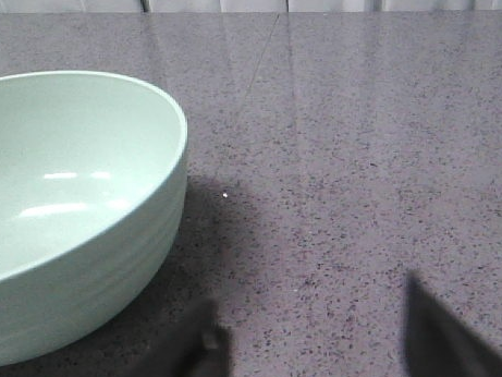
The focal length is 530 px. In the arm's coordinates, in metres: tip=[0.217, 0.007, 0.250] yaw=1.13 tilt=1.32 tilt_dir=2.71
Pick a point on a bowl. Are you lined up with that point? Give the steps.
Bowl: at (61, 202)
Where the gripper would land if it went straight down: below the picture
Offset right in the picture ≈ -0.175 m
Offset up in the picture ≈ 0.217 m
Picture right, in the arm's axes = (cos(yaw), sin(yaw)) = (cos(1.13), sin(1.13)) = (0.427, 0.904)
Picture up, in the arm's axes = (-sin(yaw), cos(yaw)) = (-0.904, 0.427)
Move = offset right · picture right + offset up · picture up = -0.175 · (0.427, 0.904) + 0.217 · (-0.904, 0.427) = (-0.271, -0.066) m
Goal = tip + move = (0.217, 0.007) + (-0.271, -0.066) = (-0.054, -0.059) m
Length of the move = √((-0.271)² + (-0.066)²) = 0.279 m
Lined up (within 0.02 m)? 0.279 ≥ 0.02, so no
